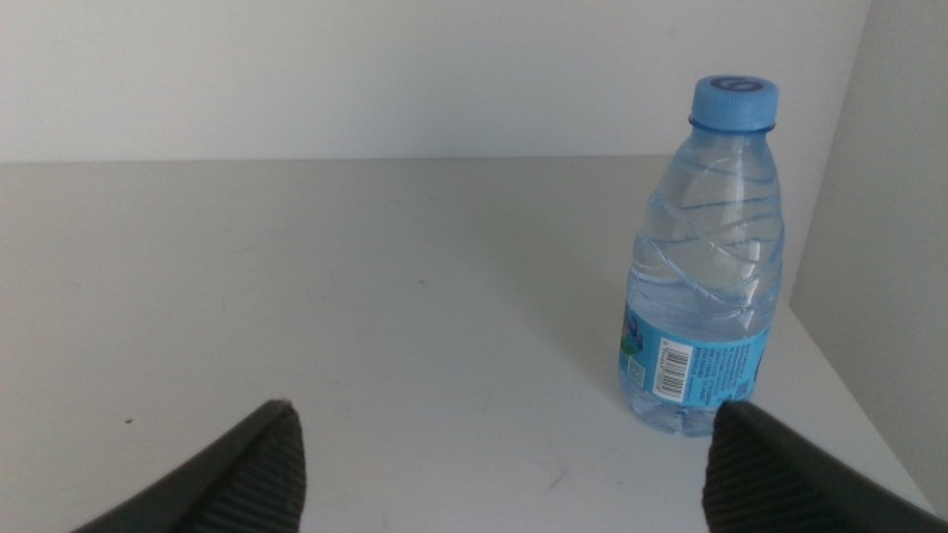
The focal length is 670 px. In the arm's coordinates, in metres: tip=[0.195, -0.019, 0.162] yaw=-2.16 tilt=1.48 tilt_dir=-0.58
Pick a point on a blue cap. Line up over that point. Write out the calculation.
Blue cap: pixel (735, 98)
Where the gripper would land: below the image
Gap right in the image ≈ 0.089 m
Gap up in the image ≈ 0.157 m
Image right, in the arm's axes = (cos(yaw), sin(yaw)) = (cos(-2.16), sin(-2.16)) = (-0.556, -0.831)
Image up, in the arm's axes = (-sin(yaw), cos(yaw)) = (0.831, -0.556)
Move = gap right × image right + gap up × image up = 0.089 × (-0.556, -0.831) + 0.157 × (0.831, -0.556) = (0.081, -0.161) m
Goal = tip + move = (0.195, -0.019) + (0.081, -0.161) = (0.276, -0.180) m
Distance to move = √(0.081² + (-0.161)²) = 0.180 m
Already lined up (within 0.02 m)? 0.180 ≥ 0.02, so no
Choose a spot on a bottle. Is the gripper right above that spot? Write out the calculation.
Bottle: pixel (705, 268)
Where the gripper would land: below the image
Gap right in the image ≈ 0.086 m
Gap up in the image ≈ 0.155 m
Image right, in the arm's axes = (cos(yaw), sin(yaw)) = (cos(-2.16), sin(-2.16)) = (-0.556, -0.831)
Image up, in the arm's axes = (-sin(yaw), cos(yaw)) = (0.831, -0.556)
Move = gap right × image right + gap up × image up = 0.086 × (-0.556, -0.831) + 0.155 × (0.831, -0.556) = (0.081, -0.158) m
Goal = tip + move = (0.195, -0.019) + (0.081, -0.158) = (0.276, -0.177) m
Distance to move = √(0.081² + (-0.158)²) = 0.178 m
Lined up (within 0.02 m)? 0.178 ≥ 0.02, so no
